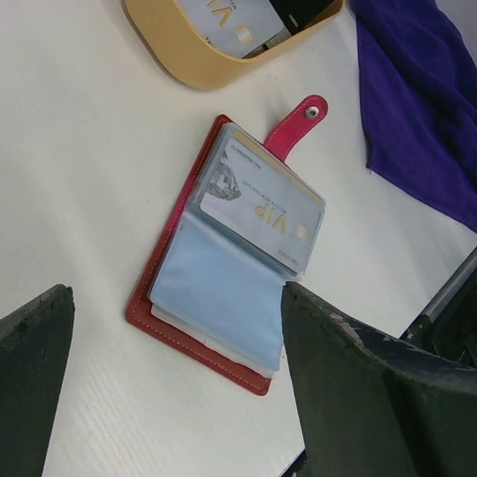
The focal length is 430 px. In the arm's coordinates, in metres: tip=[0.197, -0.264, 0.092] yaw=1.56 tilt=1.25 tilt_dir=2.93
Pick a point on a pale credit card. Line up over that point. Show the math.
Pale credit card: at (254, 196)
Going straight down, the gripper lands at: (92, 321)
Error right in the picture: about 0.094 m
Error up in the picture: about 0.082 m
Picture right, in the arm's axes = (cos(yaw), sin(yaw)) = (cos(1.56), sin(1.56)) = (0.011, 1.000)
Picture up, in the arm's axes = (-sin(yaw), cos(yaw)) = (-1.000, 0.011)
Move = error right * picture right + error up * picture up = 0.094 * (0.011, 1.000) + 0.082 * (-1.000, 0.011) = (-0.081, 0.095) m
New position = tip + move = (0.197, -0.264) + (-0.081, 0.095) = (0.116, -0.169) m
Length of the move = sqrt((-0.081)^2 + 0.095^2) = 0.125 m
Already lined up (within 0.02 m)? 0.125 >= 0.02, so no
